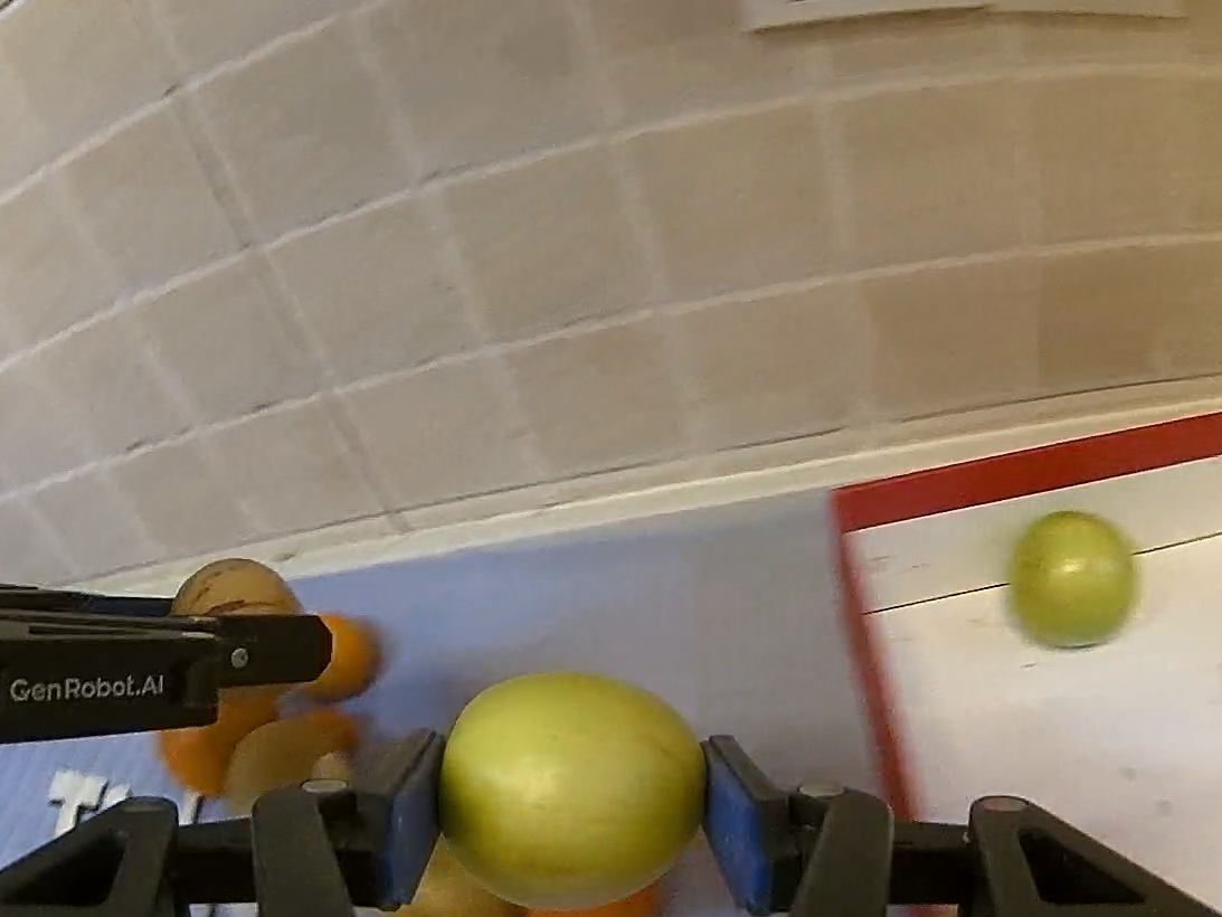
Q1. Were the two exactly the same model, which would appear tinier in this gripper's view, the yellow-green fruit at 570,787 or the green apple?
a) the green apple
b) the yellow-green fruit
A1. a)

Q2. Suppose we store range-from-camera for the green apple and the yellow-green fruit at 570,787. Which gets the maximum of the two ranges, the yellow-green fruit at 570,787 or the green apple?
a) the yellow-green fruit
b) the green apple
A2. b)

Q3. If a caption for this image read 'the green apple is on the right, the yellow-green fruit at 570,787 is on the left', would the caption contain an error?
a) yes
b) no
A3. b)

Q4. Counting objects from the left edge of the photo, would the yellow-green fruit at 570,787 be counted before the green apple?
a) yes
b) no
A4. a)

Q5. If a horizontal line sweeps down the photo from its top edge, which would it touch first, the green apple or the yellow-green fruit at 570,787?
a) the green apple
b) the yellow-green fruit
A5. a)

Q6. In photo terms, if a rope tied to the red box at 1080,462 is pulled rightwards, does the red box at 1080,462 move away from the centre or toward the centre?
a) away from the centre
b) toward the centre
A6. a)

